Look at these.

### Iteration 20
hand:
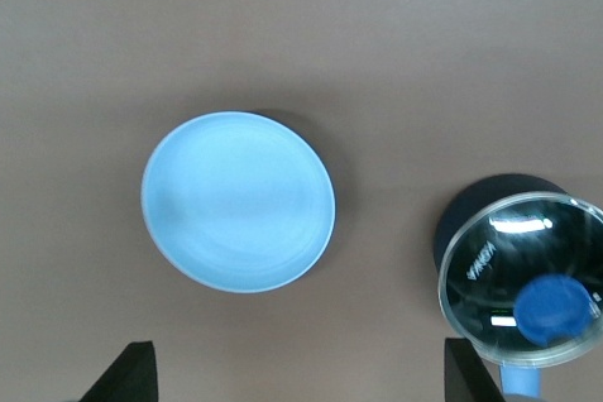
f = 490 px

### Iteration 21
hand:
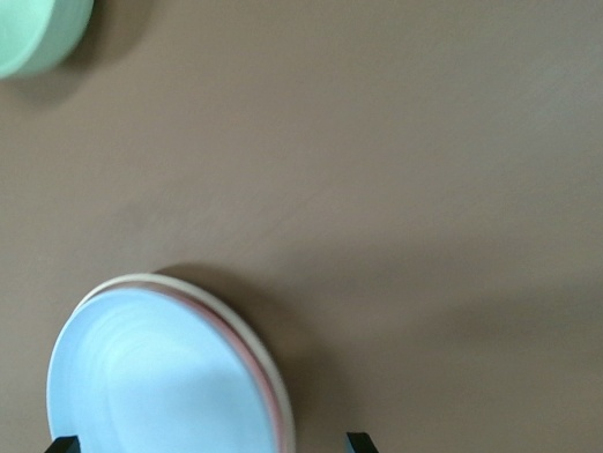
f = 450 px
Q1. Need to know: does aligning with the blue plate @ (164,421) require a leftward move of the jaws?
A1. Yes

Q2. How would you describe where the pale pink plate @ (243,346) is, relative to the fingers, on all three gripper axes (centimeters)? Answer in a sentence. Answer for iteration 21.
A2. To touch the pale pink plate @ (243,346), the robot must shift its gripper 1 centimetre right, 1 centimetre up and 10 centimetres forward.

